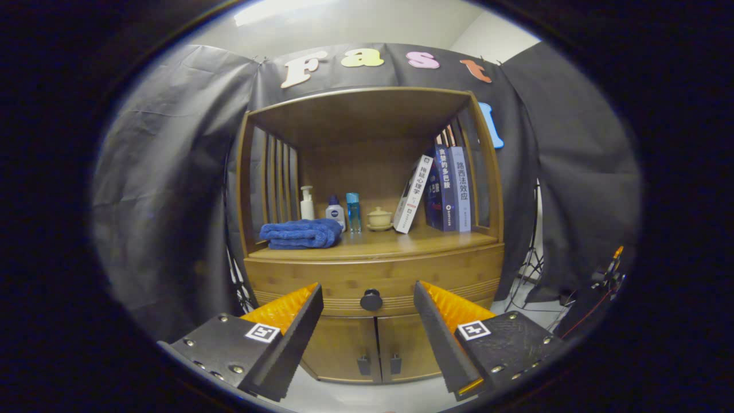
farther target (point <268, 142>, point <355, 207>):
Point <355, 207>.
point <266, 119>/the dark round knob farther from lens:
Point <266, 119>.
lidded cup position in the image:
<379, 218>
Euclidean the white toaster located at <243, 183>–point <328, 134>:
Not in frame.
viewer distance to point <299, 211>:
25.0 inches.
